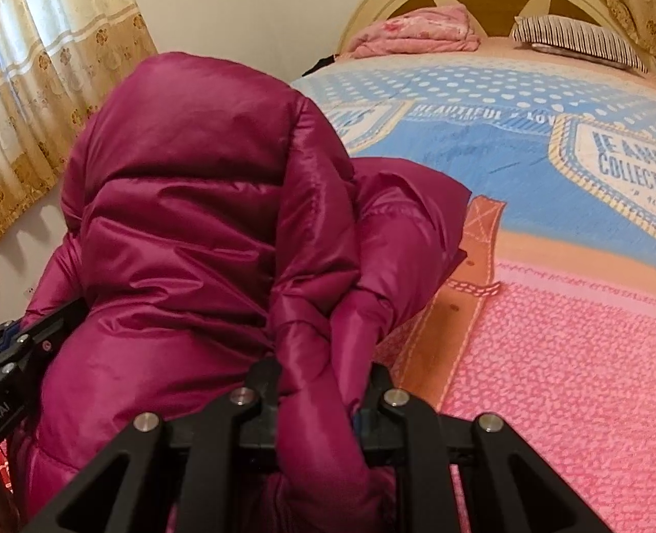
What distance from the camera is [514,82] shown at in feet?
1.90

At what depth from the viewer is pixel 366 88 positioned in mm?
733

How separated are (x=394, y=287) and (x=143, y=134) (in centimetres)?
11.6

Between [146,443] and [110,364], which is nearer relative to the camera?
[146,443]

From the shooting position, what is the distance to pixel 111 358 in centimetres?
8.6

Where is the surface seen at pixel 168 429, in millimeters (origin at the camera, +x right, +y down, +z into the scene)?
(-42, 45, 69)

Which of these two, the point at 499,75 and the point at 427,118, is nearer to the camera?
the point at 427,118

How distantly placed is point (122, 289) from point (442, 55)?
4.087 feet

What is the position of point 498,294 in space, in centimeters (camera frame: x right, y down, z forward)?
(13.7, 2.3, 22.6)

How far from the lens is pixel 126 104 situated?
10.6 cm

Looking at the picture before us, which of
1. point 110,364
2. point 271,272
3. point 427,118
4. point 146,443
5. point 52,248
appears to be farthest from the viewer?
point 52,248

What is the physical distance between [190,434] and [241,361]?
40 mm

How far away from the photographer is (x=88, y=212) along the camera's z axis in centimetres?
10.7

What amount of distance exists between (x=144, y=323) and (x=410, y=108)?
600mm

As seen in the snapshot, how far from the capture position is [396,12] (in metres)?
1.28

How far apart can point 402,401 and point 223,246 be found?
0.265 ft

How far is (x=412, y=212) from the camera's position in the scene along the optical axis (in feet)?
0.41

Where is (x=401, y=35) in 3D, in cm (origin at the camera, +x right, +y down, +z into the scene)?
(32.1, -96.2, 103.2)

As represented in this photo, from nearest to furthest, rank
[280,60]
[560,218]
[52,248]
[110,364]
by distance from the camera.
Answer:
[110,364], [560,218], [52,248], [280,60]

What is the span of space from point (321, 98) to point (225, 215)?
767 mm

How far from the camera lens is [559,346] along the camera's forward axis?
7.02 inches

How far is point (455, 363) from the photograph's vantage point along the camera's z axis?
19.8 cm

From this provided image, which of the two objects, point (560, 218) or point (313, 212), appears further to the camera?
point (560, 218)
